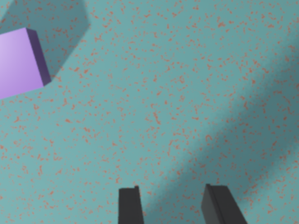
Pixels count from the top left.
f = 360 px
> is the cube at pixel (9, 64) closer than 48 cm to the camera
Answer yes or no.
yes
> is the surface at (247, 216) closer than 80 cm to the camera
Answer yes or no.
yes
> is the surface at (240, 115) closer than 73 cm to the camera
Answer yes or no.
yes
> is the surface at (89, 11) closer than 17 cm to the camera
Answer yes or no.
no
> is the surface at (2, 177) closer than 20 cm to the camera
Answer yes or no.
no
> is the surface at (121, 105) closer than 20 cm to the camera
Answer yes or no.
no
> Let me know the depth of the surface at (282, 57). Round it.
34 cm
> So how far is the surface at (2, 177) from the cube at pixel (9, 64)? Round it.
12 cm
